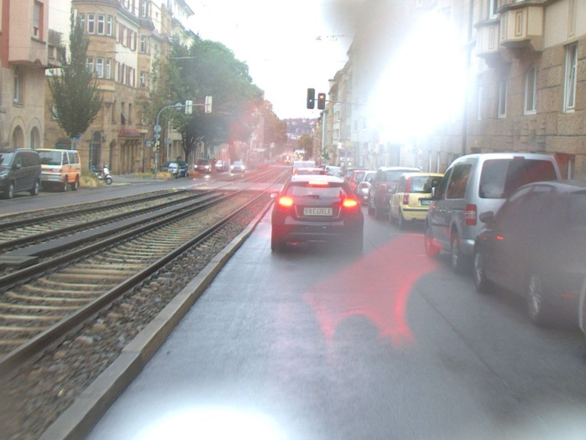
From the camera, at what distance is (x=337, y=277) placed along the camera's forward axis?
42.2 ft

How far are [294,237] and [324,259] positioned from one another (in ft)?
2.87

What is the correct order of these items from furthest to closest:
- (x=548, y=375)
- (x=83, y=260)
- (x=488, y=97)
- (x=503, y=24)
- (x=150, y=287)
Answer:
(x=488, y=97), (x=503, y=24), (x=83, y=260), (x=150, y=287), (x=548, y=375)

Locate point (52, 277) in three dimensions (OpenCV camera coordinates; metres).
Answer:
(-3.38, 0.76, 12.50)

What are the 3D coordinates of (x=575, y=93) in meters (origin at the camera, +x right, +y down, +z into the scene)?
(7.55, -3.21, 23.04)

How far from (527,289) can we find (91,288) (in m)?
5.88

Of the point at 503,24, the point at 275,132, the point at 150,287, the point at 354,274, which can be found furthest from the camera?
the point at 503,24

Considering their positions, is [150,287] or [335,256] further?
[335,256]

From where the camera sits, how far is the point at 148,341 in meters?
7.71

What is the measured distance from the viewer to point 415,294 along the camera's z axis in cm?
1124

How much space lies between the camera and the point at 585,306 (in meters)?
8.04

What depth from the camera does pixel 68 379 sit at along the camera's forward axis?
259 inches

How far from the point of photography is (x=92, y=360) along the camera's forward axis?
726cm

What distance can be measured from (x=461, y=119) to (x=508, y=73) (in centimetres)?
842

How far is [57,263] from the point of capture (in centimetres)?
1322

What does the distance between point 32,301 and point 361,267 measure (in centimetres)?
542

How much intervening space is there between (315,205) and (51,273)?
5253 mm

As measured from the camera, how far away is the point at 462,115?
38755 millimetres

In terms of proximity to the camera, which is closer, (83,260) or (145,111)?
(83,260)

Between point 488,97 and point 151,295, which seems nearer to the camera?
point 151,295

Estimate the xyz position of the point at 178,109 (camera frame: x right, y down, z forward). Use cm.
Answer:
(-987, -911, 7591)

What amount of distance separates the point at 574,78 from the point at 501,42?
244 inches

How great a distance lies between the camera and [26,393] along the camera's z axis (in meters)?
6.27
